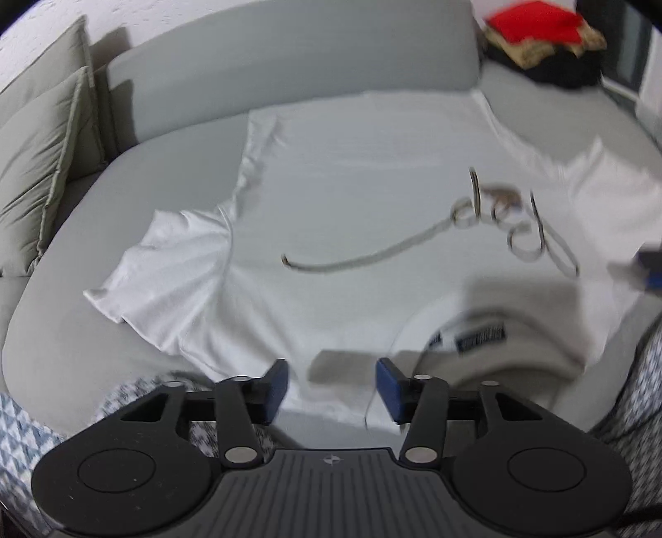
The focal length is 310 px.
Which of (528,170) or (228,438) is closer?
(228,438)

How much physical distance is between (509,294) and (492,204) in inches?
5.18

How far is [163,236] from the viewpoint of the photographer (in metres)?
0.309

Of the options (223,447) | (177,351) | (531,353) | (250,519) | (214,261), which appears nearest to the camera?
(250,519)

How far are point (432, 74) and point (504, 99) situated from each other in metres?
0.154

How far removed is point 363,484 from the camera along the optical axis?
5.3 cm

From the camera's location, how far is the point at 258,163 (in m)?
0.386

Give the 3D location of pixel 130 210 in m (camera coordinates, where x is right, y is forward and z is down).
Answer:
(-0.304, 0.374, -0.127)

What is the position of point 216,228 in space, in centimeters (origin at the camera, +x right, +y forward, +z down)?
(-12.2, 30.0, -7.0)

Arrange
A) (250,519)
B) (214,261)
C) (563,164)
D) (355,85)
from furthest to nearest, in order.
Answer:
(355,85)
(563,164)
(214,261)
(250,519)

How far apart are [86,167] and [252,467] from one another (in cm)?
81.8

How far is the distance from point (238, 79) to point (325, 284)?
1.768 ft

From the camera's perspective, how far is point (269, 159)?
39.0 cm

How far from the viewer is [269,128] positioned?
0.448m

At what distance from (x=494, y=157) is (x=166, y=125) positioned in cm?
66.0

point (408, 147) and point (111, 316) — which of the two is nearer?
point (111, 316)

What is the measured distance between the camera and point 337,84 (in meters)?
0.505

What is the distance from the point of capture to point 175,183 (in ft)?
1.288

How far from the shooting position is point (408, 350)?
0.196m

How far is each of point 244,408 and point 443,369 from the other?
0.477 feet

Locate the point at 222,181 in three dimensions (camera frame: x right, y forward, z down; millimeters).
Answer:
(-147, 371, -150)

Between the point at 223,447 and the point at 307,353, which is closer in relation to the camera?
the point at 223,447

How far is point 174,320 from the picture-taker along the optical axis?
8.77 inches
